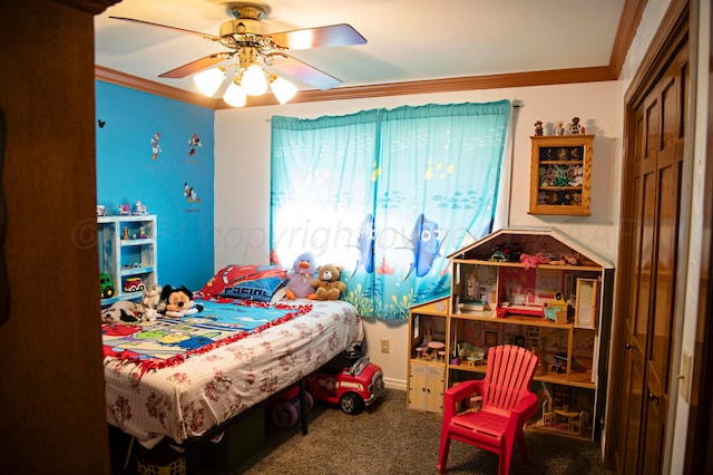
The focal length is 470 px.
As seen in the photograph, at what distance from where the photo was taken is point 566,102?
3314 millimetres

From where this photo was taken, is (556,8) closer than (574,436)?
Yes

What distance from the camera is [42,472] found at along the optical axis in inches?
35.7

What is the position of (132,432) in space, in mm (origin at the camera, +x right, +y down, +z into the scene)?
(-1076, 932, 2260)

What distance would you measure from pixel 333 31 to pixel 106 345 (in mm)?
2009

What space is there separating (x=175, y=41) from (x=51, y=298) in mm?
2345

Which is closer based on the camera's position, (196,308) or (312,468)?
(312,468)

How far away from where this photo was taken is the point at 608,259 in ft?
10.5

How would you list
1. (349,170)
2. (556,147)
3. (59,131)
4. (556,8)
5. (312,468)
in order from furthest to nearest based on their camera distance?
(349,170) → (556,147) → (312,468) → (556,8) → (59,131)

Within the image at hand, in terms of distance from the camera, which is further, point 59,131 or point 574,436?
point 574,436

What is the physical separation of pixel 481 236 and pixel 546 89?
1.14 m

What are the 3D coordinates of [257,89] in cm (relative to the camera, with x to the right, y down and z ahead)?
(-49, -73, 233)

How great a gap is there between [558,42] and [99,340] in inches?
110

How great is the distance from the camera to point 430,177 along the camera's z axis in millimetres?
3627

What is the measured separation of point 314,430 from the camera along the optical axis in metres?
3.12

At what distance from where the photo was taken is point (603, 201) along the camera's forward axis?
322 cm

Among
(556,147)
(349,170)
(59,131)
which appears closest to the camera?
(59,131)

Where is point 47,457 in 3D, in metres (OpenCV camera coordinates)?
(-0.60, 0.43, 0.91)

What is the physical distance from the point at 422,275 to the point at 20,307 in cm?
302

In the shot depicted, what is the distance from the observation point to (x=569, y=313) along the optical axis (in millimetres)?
3215

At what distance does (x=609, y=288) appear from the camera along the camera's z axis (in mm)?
2986

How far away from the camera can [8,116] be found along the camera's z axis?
829 mm

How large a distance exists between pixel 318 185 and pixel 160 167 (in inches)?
52.2
